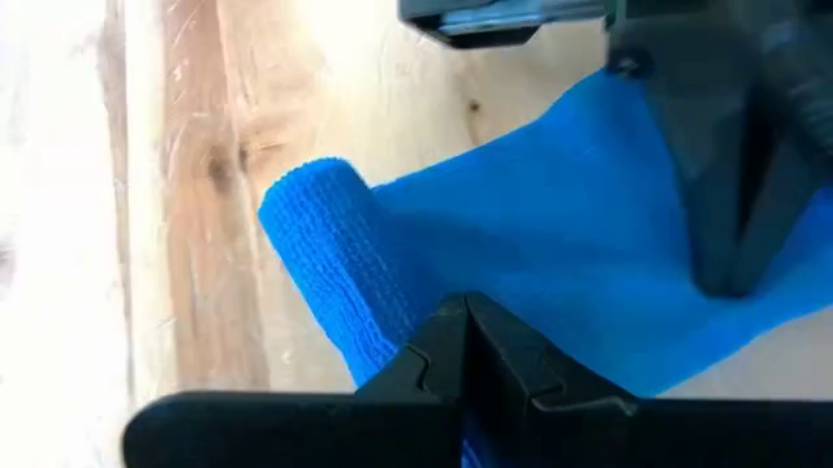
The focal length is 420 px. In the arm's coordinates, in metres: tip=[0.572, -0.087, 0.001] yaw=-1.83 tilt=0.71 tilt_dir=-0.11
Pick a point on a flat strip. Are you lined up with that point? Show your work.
Flat strip: pixel (559, 248)
Spot straight below the gripper: (458, 311)
Gap right in the picture: about 0.027 m
Gap up in the picture: about 0.015 m
Picture right, in the arm's axes = (cos(yaw), sin(yaw)) = (cos(-1.83), sin(-1.83)) = (-0.256, -0.967)
Picture up, in the arm's axes = (-sin(yaw), cos(yaw)) = (0.967, -0.256)
Move = gap right * picture right + gap up * picture up = 0.027 * (-0.256, -0.967) + 0.015 * (0.967, -0.256) = (0.008, -0.030) m
Goal = tip + move = (0.572, -0.087) + (0.008, -0.030) = (0.580, -0.117) m
Distance to move = sqrt(0.008^2 + (-0.030)^2) = 0.031 m
Lined up (within 0.02 m)? 0.031 >= 0.02, so no
